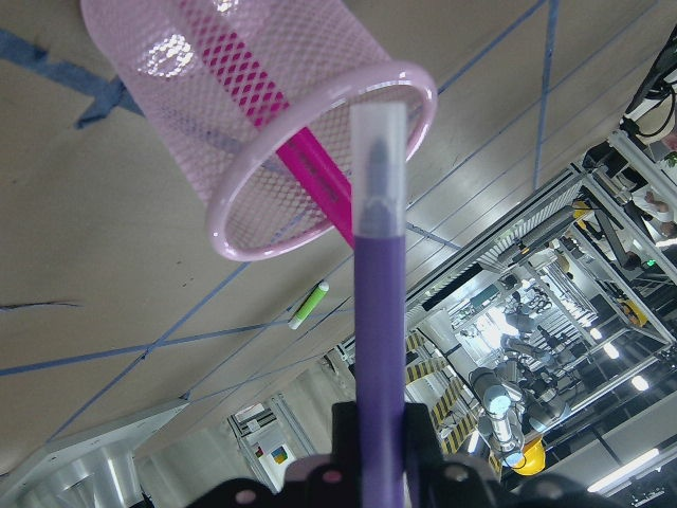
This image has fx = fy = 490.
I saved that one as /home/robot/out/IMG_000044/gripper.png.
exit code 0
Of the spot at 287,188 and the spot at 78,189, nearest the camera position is the spot at 287,188.
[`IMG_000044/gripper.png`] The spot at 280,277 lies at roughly 56.9 centimetres from the camera.
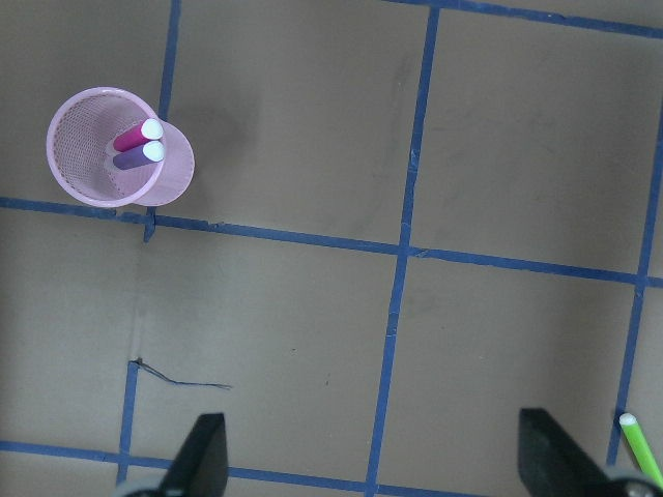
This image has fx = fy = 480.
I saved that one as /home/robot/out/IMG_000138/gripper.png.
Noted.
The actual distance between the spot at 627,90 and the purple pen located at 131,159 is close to 46.0 centimetres.
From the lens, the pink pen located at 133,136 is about 36.8 centimetres away.
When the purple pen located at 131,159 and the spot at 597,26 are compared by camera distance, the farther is the spot at 597,26.
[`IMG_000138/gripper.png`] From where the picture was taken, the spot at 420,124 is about 46.4 centimetres away.
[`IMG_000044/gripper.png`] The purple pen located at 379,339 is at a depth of 13.2 centimetres.
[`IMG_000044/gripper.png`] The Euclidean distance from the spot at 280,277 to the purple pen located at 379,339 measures 44.4 centimetres.
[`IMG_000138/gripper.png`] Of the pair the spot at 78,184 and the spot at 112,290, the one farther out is the spot at 112,290.
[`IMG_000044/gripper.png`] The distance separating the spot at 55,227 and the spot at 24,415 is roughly 28.1 centimetres.
